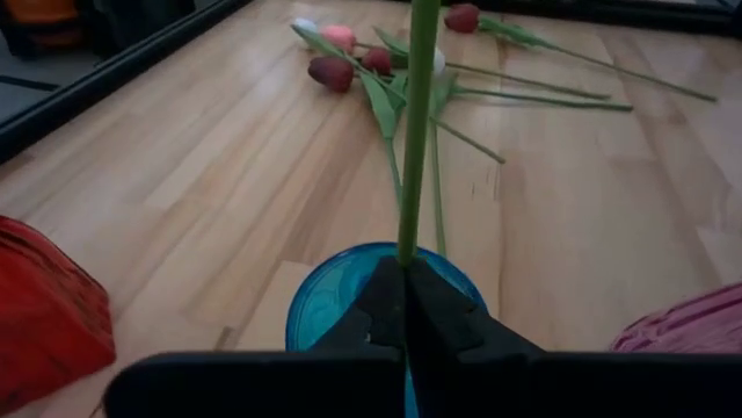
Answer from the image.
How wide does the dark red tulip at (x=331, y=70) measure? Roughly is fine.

~3 centimeters

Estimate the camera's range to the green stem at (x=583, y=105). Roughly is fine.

~39 centimeters

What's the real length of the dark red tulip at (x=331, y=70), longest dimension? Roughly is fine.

~5 centimeters

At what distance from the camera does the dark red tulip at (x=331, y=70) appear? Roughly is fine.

~38 centimeters

